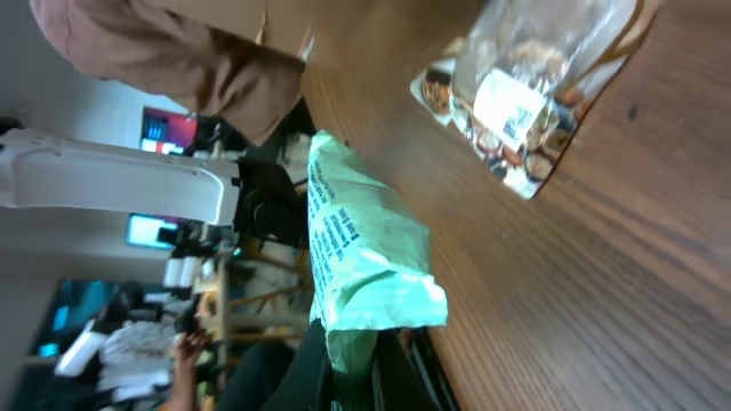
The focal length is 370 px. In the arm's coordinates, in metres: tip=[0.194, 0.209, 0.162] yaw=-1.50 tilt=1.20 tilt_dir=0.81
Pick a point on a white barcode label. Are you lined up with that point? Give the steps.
White barcode label: pixel (508, 103)
Where the gripper would land if lowered vertically: (682, 337)
Offset right in the image: about -0.057 m
Offset up in the image: about 0.157 m
Image right, in the arm's axes = (cos(yaw), sin(yaw)) = (cos(-1.50), sin(-1.50)) = (0.071, -0.997)
Image up, in the arm's axes = (-sin(yaw), cos(yaw)) = (0.997, 0.071)
Move = offset right * image right + offset up * image up = -0.057 * (0.071, -0.997) + 0.157 * (0.997, 0.071) = (0.152, 0.068) m
New position = tip + move = (0.194, 0.209) + (0.152, 0.068) = (0.346, 0.277) m
Length of the move = sqrt(0.152^2 + 0.068^2) = 0.167 m
Lined up (within 0.02 m)? 0.167 >= 0.02, so no
